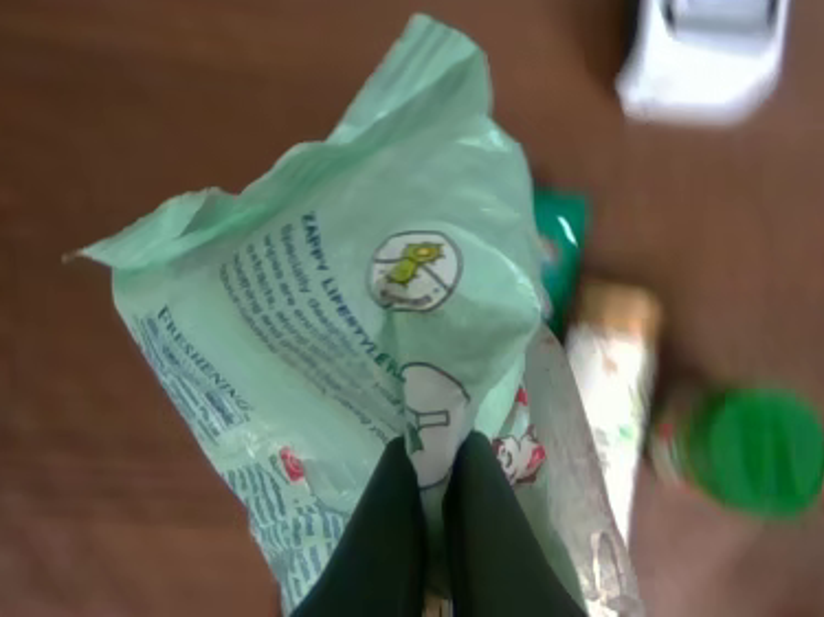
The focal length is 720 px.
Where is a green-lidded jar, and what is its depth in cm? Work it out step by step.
Pixel: (739, 442)
Edges: (740, 389), (740, 510)
Span in the image = 510 - 389 = 121 px
Actual span ≈ 5.9 cm
Distance from the camera = focal length · actual span / span in the image = 720 · 5.9 / 121 = 35.1 cm
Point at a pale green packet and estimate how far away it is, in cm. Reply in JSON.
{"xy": [328, 295], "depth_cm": 10.0}
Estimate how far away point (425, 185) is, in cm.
10.1
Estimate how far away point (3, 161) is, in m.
0.42
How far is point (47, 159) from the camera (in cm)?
42.9
